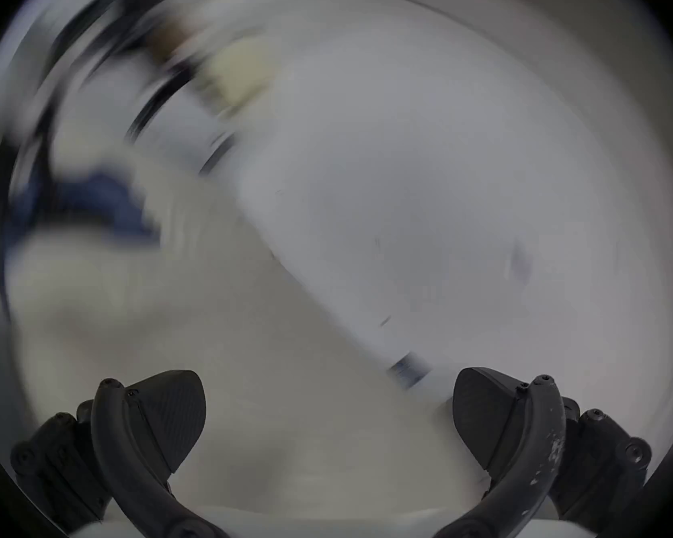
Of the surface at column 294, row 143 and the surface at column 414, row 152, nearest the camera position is the surface at column 414, row 152.
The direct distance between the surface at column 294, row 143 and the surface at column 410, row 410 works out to 141 cm.
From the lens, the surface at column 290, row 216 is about 123 cm away.
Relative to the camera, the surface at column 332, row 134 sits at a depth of 109 cm.
